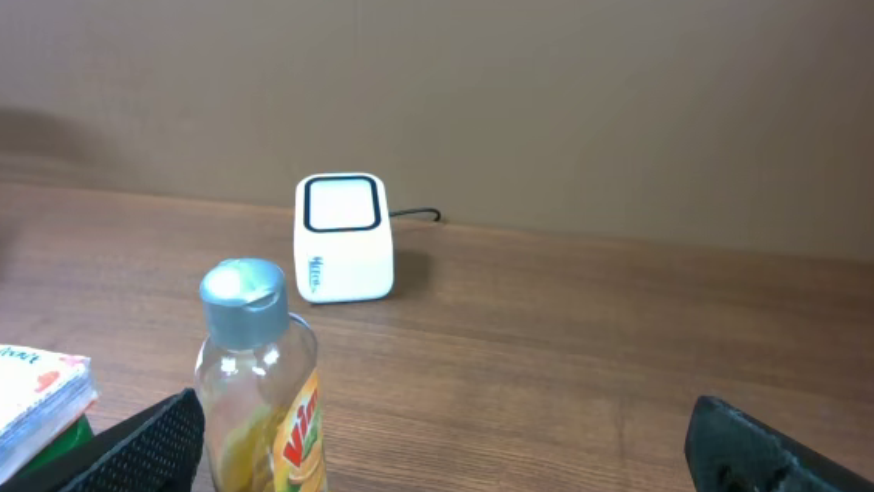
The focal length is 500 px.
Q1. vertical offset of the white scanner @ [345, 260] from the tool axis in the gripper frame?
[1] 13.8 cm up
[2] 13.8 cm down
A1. [2] 13.8 cm down

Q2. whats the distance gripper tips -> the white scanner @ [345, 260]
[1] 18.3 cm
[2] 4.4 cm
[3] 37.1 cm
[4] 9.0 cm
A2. [3] 37.1 cm

